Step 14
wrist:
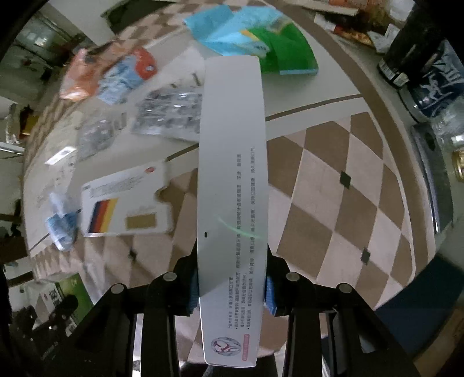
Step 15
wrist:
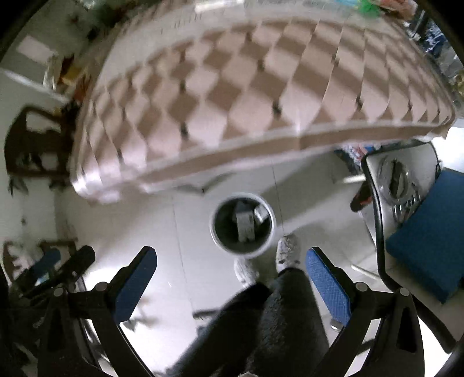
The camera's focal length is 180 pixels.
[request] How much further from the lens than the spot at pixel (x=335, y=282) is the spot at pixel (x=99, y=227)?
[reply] 114.9 centimetres.
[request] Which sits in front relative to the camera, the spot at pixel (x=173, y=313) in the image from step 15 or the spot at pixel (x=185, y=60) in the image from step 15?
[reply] the spot at pixel (x=185, y=60) in the image from step 15
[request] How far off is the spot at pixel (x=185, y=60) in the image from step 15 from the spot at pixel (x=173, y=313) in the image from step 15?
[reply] The distance is about 134.5 centimetres.
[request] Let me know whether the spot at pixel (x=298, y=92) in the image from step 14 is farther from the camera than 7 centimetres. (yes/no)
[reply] yes
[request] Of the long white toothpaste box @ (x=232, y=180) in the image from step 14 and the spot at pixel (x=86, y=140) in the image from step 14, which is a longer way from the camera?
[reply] The spot at pixel (x=86, y=140) in the image from step 14, by depth.
